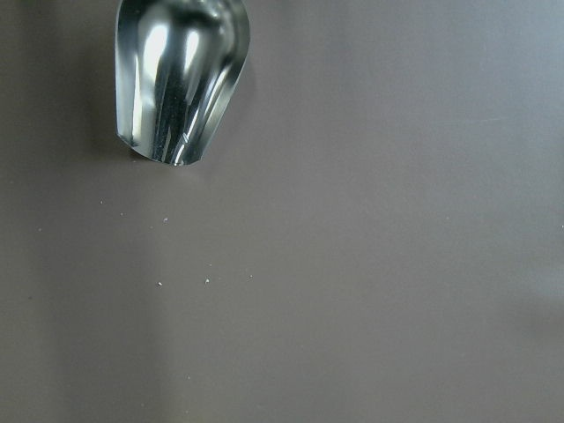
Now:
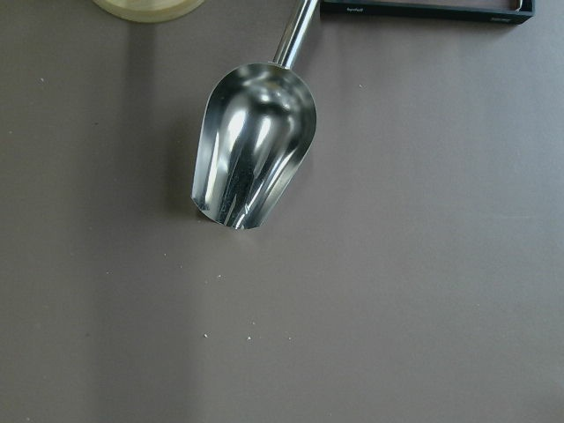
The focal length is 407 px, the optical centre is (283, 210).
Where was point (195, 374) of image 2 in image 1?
[154, 324]
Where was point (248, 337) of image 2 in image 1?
[207, 280]
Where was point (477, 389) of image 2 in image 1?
[449, 305]
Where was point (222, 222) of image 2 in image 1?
[159, 159]
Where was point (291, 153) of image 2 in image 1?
[225, 71]
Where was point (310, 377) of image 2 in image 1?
[277, 313]
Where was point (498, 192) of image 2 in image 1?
[463, 95]
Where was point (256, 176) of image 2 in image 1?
[189, 103]
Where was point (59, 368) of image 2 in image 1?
[6, 336]
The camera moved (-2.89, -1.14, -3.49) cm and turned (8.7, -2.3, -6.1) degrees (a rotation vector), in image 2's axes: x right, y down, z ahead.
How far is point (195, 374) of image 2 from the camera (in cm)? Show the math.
Match in image 1: (154, 324)
Lens distortion: small
Without the rotation = (154, 324) rotated by (-8.7, 2.3, 6.1) degrees = (150, 378)
Shift in x = 150 - 195 = -45 px
Pixels from centre = 150 - 283 = -133 px
Depth = (focal length × move right - pixels from centre × move ahead) / shift = (407 × (-2.89) - (-133) × (-3.49)) / (-45) = (-1176.23 - 464.17) / (-45) = -1640.4 / (-45) = 36.5 cm
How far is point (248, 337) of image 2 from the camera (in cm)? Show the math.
Match in image 1: (207, 280)
Lens distortion: small
Without the rotation = (207, 280) rotated by (-8.7, 2.3, 6.1) degrees = (211, 337)
Shift in x = 211 - 248 = -37 px
Pixels from centre = 211 - 283 = -72 px
Depth = (focal length × move right - pixels from centre × move ahead) / shift = (407 × (-2.89) - (-72) × (-3.49)) / (-37) = (-1176.23 - 251.28) / (-37) = -1427.51 / (-37) = 38.6 cm
